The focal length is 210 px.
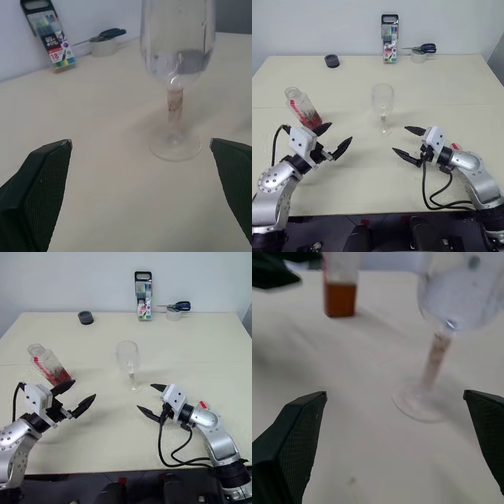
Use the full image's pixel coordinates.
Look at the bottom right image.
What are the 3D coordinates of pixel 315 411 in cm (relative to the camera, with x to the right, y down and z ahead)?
(-2.6, 1.4, 8.6)

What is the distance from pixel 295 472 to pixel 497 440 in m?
0.071

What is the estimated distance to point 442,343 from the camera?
19.3 cm

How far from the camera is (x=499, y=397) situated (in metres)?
0.085

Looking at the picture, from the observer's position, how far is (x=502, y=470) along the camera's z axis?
73mm

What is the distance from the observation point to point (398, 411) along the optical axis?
21.6 cm

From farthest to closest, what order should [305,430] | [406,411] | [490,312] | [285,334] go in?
[285,334]
[406,411]
[490,312]
[305,430]

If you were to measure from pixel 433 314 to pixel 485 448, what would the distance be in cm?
11.5

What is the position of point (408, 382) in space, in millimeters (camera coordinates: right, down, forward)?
(37, 6, 258)

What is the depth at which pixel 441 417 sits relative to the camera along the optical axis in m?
0.219

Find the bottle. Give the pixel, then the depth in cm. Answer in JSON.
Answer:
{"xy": [339, 283], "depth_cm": 36.0}

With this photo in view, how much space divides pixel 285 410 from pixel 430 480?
12.6 cm

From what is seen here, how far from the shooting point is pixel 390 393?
0.238 meters

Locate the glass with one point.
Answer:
(461, 294)

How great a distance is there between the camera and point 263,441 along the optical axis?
60 mm

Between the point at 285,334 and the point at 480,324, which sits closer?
the point at 480,324

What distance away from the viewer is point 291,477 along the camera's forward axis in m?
0.062

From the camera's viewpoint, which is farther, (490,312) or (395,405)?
(395,405)

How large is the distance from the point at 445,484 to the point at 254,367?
0.232 meters
